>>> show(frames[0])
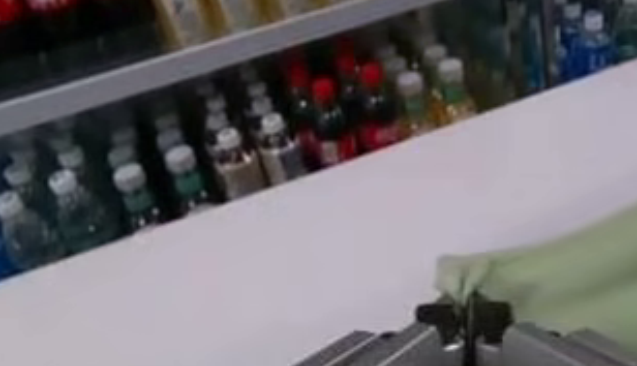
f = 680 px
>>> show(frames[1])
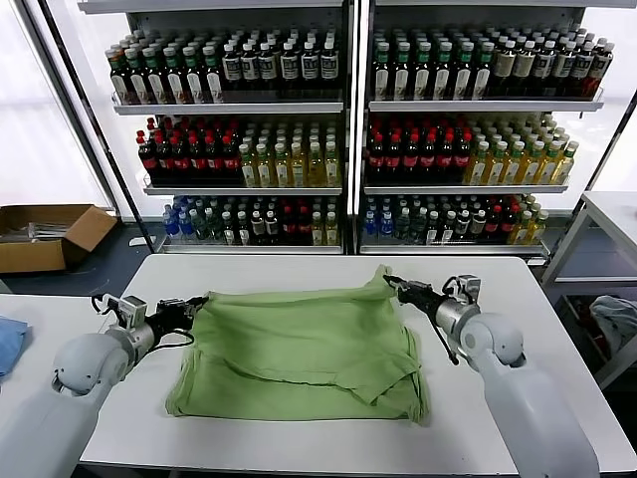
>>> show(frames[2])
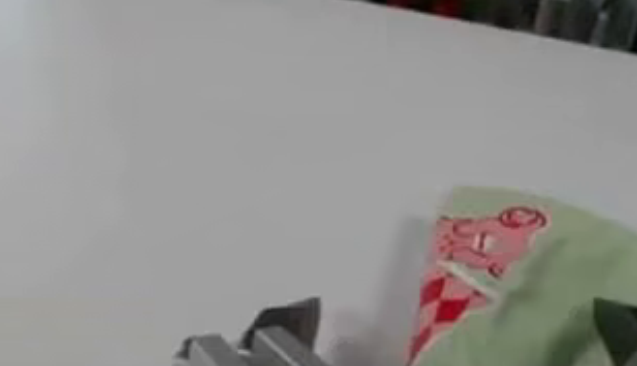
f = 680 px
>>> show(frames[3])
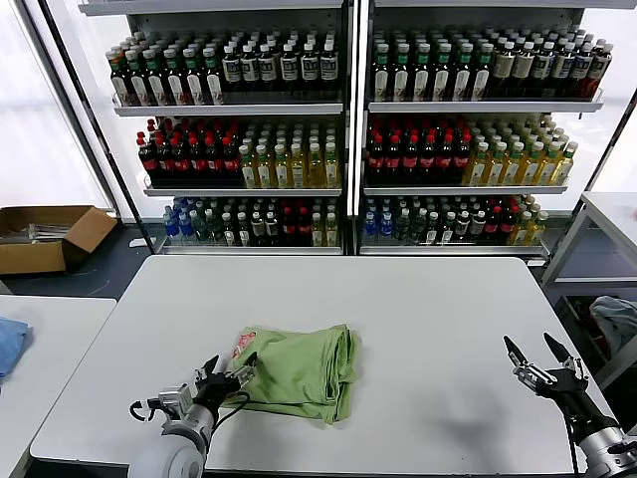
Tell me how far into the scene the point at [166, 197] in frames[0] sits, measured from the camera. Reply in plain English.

The camera depth at the point at [166, 197] in frames[0] is 42 inches.

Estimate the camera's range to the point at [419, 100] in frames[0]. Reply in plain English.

Relative to the camera, the point at [419, 100] in frames[0] sits at a depth of 42 inches.

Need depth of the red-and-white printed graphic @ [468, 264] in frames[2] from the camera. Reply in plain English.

The red-and-white printed graphic @ [468, 264] in frames[2] is at a depth of 11 inches.

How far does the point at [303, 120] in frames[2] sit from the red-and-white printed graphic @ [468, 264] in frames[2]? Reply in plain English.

Between the red-and-white printed graphic @ [468, 264] in frames[2] and the point at [303, 120] in frames[2], the distance is 5 inches.

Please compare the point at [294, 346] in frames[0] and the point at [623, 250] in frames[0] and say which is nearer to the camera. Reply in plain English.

Weighing the point at [294, 346] in frames[0] against the point at [623, 250] in frames[0] for camera distance, the nearer is the point at [623, 250] in frames[0].

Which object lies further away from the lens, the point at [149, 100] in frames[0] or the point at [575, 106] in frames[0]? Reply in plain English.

Depth comparison of the point at [149, 100] in frames[0] and the point at [575, 106] in frames[0]: the farther is the point at [149, 100] in frames[0].

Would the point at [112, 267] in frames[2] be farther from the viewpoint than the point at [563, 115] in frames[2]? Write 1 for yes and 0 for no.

0

